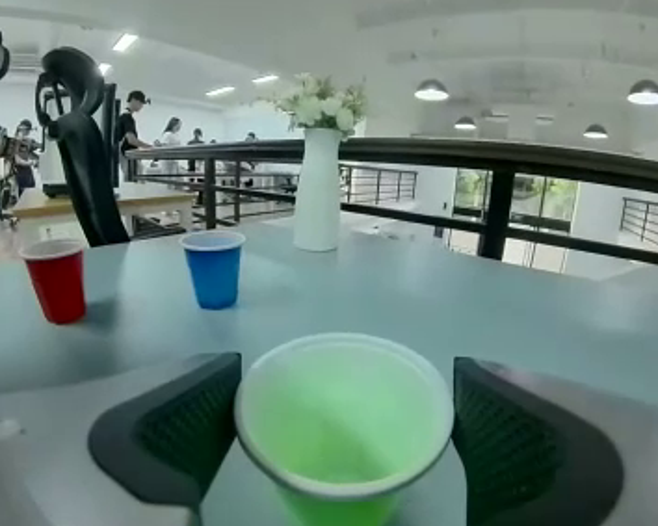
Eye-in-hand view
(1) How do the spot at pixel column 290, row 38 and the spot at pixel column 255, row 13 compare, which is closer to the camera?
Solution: The spot at pixel column 255, row 13 is nearer.
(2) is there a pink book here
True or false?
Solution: False.
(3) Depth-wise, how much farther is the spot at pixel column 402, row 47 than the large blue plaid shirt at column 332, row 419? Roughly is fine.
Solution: There isn't a large blue plaid shirt in this view.
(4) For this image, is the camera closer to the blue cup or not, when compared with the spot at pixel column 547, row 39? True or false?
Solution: True.
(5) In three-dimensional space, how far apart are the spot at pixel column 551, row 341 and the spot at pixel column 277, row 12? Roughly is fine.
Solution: 4.2 m or so.
